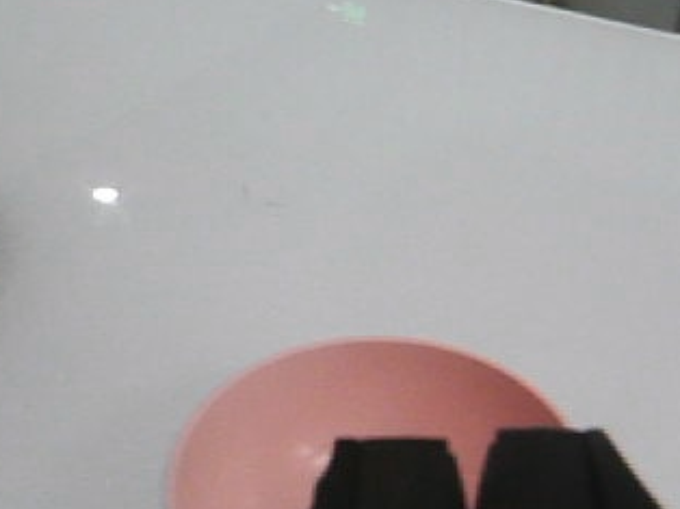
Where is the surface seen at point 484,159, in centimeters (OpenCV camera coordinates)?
(8.8, -5.9, 64.8)

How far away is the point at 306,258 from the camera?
1.805 feet

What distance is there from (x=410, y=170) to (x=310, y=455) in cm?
26.8

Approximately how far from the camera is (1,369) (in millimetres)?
467

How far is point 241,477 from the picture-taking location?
37.6 centimetres

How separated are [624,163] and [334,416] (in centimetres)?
32.9

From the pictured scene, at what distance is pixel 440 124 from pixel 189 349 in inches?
10.67

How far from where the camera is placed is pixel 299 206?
59.3 centimetres

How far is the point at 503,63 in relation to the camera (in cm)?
77.1

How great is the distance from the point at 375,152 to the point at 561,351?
0.208 metres

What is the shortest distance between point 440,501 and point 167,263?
1.472 feet

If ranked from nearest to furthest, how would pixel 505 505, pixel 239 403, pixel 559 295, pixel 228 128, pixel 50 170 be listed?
pixel 505 505 < pixel 239 403 < pixel 559 295 < pixel 50 170 < pixel 228 128

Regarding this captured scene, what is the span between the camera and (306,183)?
0.613 metres

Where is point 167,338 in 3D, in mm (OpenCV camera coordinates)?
(-76, 38, 489)

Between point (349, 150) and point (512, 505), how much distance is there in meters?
0.553

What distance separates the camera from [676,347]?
499 mm

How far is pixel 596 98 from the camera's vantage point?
729 millimetres

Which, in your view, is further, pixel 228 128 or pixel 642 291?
pixel 228 128

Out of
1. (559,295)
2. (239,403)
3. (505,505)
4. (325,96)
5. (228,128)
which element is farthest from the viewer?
(325,96)

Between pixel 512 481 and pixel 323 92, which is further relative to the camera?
pixel 323 92

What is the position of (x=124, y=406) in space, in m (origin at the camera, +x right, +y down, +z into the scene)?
(-0.087, 0.062, 0.451)

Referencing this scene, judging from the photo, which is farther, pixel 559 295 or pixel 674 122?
pixel 674 122

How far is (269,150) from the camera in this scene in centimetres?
64.4
